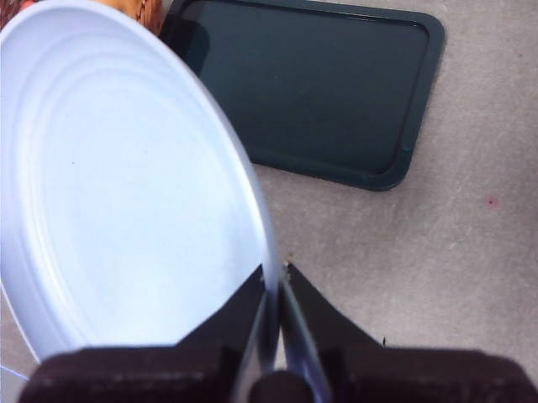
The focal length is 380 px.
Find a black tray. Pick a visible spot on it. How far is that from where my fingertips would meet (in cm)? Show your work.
Where the fingertips would meet: at (278, 291), depth ≈ 12.3 cm
Black tray: at (320, 84), depth ≈ 34.4 cm
Ahead = object depth − fingertip depth = 34.4 − 12.3 = 22.1 cm
Right of the fingertips ≈ 4.0 cm
Down from the fingertips ≈ -13.5 cm
Straight-line distance = √(ahead² + right² + down²) = √(22.1² + 4.0² + (-13.5)²) = 26.2 cm
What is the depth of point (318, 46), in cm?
35.4
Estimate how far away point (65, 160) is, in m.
0.188
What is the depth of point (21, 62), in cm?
16.6
